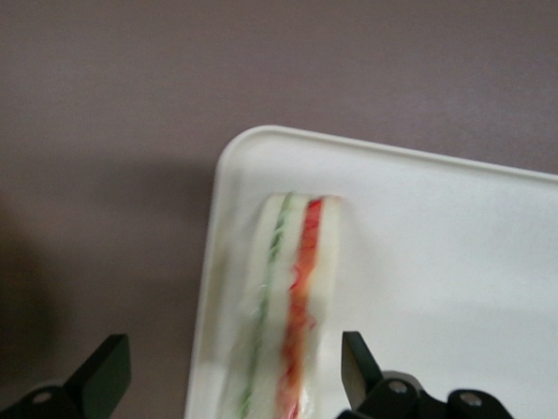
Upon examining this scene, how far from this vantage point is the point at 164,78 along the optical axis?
0.250 meters

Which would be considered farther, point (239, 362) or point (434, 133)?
point (434, 133)

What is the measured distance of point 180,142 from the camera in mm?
256

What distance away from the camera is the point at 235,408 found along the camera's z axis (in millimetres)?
193

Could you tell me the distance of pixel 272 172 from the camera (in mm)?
251

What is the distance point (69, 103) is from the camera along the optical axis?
260 millimetres

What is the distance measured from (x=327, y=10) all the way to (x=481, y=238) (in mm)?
182

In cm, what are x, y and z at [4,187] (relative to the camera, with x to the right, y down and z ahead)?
(-20.6, -1.6, 27.4)

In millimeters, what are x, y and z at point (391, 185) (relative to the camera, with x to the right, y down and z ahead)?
(76, -16, 244)

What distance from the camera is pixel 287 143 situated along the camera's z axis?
0.247 m

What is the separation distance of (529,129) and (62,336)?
14.64 inches

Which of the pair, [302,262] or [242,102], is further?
[242,102]

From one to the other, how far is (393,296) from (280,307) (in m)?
0.093

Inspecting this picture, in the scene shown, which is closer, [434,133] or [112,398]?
[112,398]

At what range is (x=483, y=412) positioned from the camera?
0.091 m

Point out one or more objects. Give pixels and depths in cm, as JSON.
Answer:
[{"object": "sandwich", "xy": [286, 316], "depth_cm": 20.6}]

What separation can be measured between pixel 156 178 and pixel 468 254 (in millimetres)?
224

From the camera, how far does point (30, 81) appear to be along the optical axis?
0.260m
